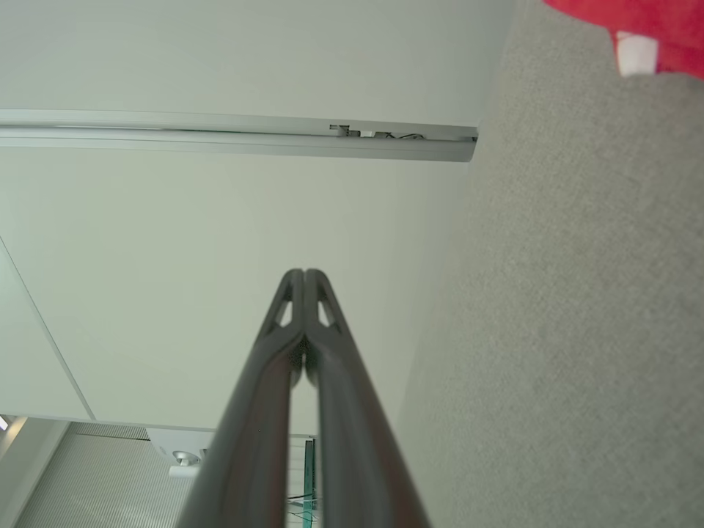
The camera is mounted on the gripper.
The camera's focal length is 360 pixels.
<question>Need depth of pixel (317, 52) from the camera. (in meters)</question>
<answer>0.578 m</answer>
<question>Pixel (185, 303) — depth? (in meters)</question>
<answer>0.857 m</answer>
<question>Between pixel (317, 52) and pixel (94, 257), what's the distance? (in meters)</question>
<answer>0.660 m</answer>
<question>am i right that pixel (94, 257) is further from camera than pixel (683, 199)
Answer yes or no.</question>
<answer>yes</answer>
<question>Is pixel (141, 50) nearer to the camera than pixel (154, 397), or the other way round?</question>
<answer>pixel (141, 50)</answer>
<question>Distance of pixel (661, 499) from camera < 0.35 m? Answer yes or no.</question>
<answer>yes</answer>
